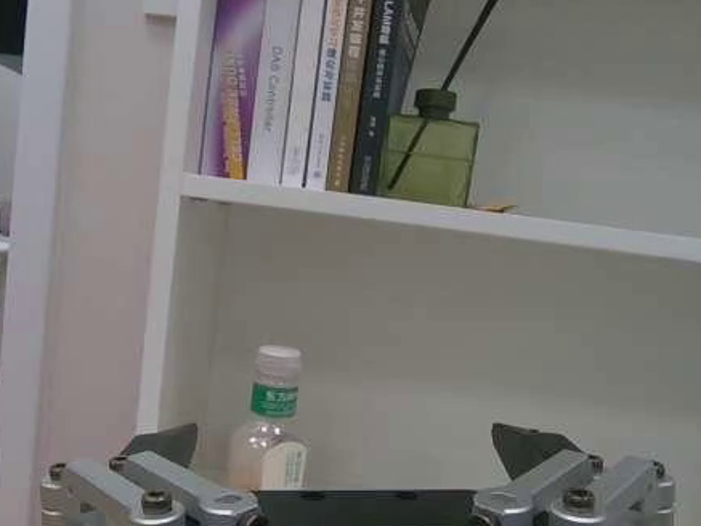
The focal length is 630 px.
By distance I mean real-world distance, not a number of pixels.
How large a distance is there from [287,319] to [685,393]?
495mm

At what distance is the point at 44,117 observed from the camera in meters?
0.740

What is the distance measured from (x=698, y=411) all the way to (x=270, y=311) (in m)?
0.539

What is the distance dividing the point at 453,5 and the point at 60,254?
1.819 feet

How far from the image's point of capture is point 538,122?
761 millimetres

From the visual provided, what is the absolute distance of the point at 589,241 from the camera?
52.6 cm

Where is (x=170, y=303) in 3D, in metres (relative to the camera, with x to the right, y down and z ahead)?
(-0.151, 0.034, 0.521)

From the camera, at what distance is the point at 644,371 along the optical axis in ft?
2.571

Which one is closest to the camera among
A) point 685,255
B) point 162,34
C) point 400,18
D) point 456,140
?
point 685,255

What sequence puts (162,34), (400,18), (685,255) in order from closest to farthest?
(685,255)
(400,18)
(162,34)

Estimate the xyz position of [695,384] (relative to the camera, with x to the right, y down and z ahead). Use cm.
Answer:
(42.0, 14.9, 78.7)

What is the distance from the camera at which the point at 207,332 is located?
2.342 ft

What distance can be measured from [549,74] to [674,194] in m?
0.206

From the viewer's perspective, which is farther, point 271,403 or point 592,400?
point 592,400

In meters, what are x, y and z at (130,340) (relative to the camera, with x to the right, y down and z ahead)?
(-0.275, 0.097, 0.772)

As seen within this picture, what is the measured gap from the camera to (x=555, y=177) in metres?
0.766

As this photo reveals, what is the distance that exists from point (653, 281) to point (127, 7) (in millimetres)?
709

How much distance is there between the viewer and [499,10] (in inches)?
29.54

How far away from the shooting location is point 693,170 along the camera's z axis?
0.770 metres

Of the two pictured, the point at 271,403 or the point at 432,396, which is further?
the point at 432,396

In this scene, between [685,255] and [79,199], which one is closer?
[685,255]

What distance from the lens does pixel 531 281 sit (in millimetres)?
773

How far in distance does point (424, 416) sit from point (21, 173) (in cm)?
57.1
